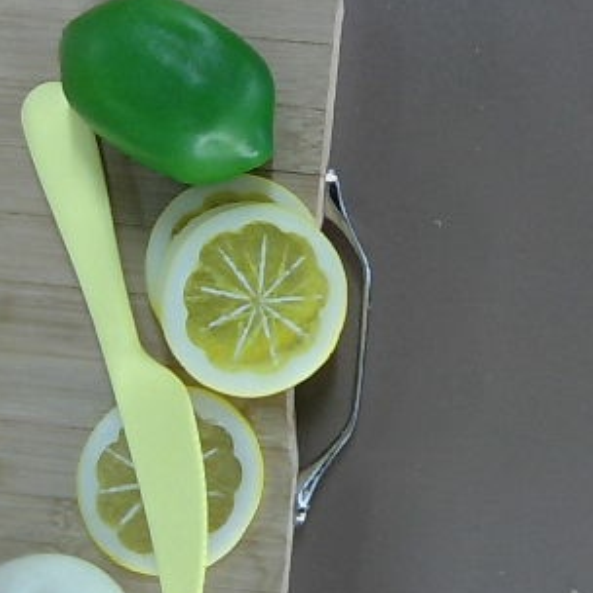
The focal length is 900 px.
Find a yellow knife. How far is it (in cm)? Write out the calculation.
Pixel: (157, 416)
Edge pixels: (52, 82), (202, 587)
Apparent size = sqrt((202 - 52)**2 + (587 - 82)**2) = 527 px
Physical size ~ 16.9 cm
Distance from the camera = focal length * physical size / apparent size = 900 * 16.9 / 527 = 28.9 cm
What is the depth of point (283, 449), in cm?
29.1
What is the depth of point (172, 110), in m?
0.259
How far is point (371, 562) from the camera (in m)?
0.301
